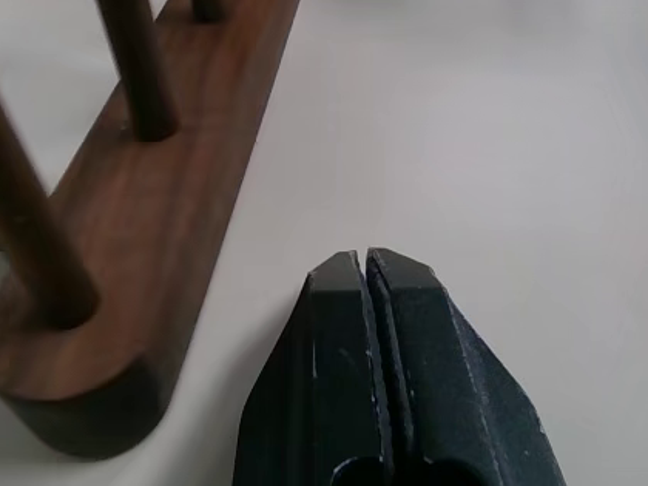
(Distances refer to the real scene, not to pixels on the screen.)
Measured point to point, pixel (195, 37) and pixel (45, 406) are 80 millimeters apart.
For pixel (45, 406) versus pixel (190, 99), closer to the camera is pixel (45, 406).
The estimated depth of pixel (131, 377) from the camera is 80 millimeters.
The distance from the camera to pixel (195, 37) exceeds that to pixel (85, 196) by 28 millimeters.
Judging by eye, pixel (76, 184) is 98 millimeters from the camera.
